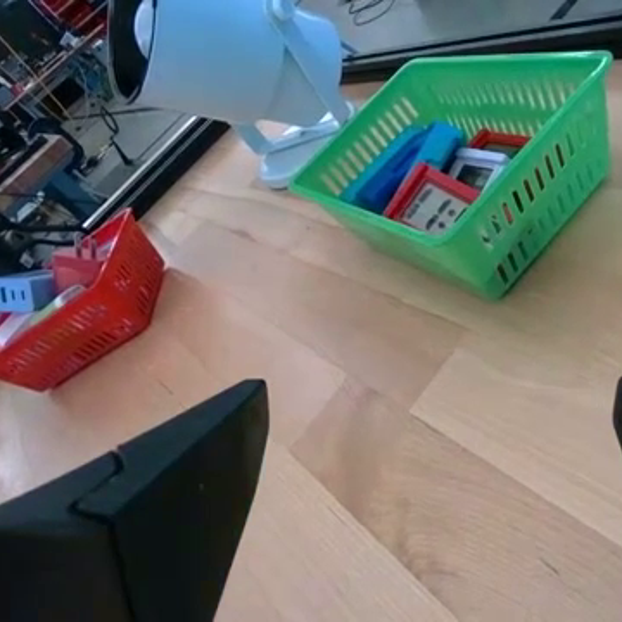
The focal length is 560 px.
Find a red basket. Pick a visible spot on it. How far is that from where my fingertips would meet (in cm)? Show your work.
Where the fingertips would meet: pixel (449, 402), depth ~ 10.9 cm
Red basket: pixel (104, 318), depth ~ 42.3 cm
Forward = object depth - fingertip depth = 42.3 - 10.9 = 31.4 cm
Right of the fingertips ~ -23.1 cm
Down from the fingertips ~ -1.0 cm
Straight-line distance = sqrt(forward**2 + right**2 + down**2) = sqrt(31.4**2 + (-23.1)**2 + (-1.0)**2) = 39.0 cm
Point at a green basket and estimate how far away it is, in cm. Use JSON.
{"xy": [522, 94], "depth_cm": 28.3}
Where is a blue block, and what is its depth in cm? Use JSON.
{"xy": [19, 292], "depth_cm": 44.7}
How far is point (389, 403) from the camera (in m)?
0.256
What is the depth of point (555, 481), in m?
0.192
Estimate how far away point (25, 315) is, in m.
0.449
